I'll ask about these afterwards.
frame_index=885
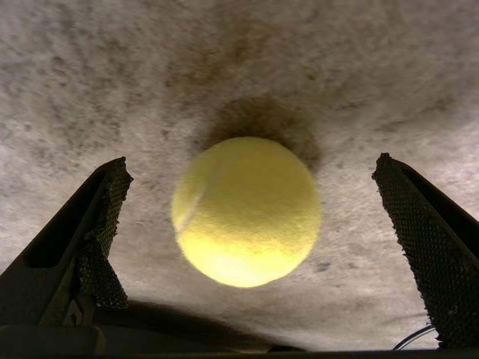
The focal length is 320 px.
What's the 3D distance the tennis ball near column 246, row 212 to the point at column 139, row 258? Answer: 8.5 in
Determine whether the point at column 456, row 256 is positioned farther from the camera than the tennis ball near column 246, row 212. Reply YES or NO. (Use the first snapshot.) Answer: NO
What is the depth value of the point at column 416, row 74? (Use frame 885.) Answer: 4.6 in
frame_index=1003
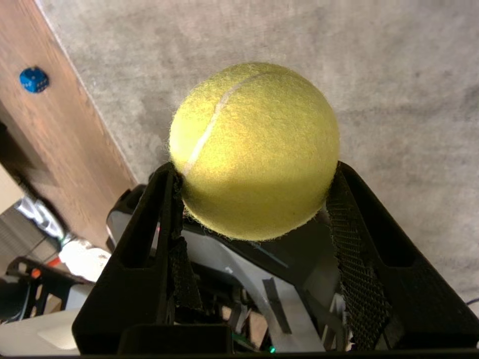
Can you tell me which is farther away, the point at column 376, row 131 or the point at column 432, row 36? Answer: the point at column 376, row 131
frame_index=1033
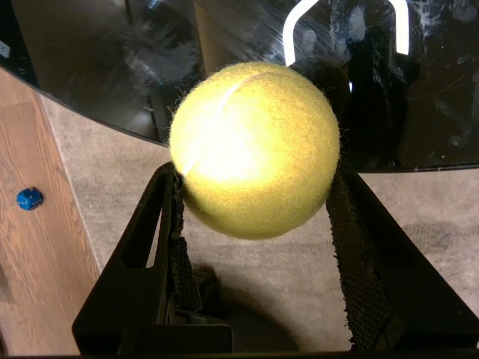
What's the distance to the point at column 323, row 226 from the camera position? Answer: 26.5 in
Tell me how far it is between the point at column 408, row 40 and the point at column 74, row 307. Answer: 47.8 in
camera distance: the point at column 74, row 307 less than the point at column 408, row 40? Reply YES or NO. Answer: NO
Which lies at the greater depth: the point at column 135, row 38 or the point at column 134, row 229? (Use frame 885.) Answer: the point at column 134, row 229
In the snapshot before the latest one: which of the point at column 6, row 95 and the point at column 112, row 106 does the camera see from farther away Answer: the point at column 6, row 95
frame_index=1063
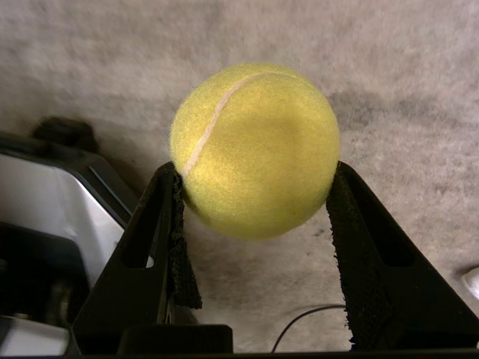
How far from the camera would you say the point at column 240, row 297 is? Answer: 27.2 in
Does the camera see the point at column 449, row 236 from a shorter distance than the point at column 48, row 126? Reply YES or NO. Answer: NO
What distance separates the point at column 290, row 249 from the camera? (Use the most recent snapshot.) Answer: 25.8 in
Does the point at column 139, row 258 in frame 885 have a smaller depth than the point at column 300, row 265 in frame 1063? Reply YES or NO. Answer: YES
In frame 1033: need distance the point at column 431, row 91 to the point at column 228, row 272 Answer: 27.0 in
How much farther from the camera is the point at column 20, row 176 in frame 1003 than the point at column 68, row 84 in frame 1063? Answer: 32.3 in
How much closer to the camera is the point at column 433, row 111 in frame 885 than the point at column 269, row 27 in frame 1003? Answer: 14.5 in
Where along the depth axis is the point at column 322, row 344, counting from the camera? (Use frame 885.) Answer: 21.9 in
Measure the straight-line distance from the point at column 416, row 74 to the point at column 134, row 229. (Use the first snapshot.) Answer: 8.3 in
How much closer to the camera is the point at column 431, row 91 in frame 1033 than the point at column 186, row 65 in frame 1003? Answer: 17.2 in
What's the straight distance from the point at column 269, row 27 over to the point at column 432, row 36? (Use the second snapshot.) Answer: 8.7 in
